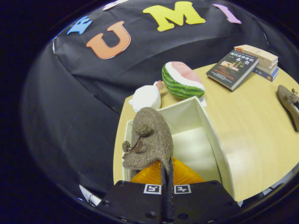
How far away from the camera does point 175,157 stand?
0.939 feet

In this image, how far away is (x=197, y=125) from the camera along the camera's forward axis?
0.971 feet

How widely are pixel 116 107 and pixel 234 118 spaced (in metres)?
0.958

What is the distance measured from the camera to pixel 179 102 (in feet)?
0.692

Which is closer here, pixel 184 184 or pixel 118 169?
pixel 184 184

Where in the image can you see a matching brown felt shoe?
[292,107]

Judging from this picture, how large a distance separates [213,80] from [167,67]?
0.790 ft

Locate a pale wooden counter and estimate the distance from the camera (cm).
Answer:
(249, 130), 18.6 cm

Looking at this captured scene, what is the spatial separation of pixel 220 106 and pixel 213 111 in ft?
0.117

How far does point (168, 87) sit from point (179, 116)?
7.80 inches

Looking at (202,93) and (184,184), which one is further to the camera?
(202,93)

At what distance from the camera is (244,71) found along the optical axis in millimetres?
242

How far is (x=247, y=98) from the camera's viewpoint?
0.244 metres

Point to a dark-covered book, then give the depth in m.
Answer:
(232, 69), 0.294 m

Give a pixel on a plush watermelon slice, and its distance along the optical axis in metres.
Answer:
[182,80], 0.339 metres

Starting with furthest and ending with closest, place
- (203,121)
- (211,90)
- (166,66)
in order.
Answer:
(166,66)
(211,90)
(203,121)

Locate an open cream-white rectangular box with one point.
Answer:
(208, 137)

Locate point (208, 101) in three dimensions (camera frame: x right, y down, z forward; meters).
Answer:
(0.233, -0.050, 0.351)

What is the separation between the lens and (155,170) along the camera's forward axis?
0.093 meters

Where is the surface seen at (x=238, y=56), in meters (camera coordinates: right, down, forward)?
(0.417, -0.340, 0.263)

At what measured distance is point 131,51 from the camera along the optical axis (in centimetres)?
56.3

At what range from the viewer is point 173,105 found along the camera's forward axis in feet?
0.717
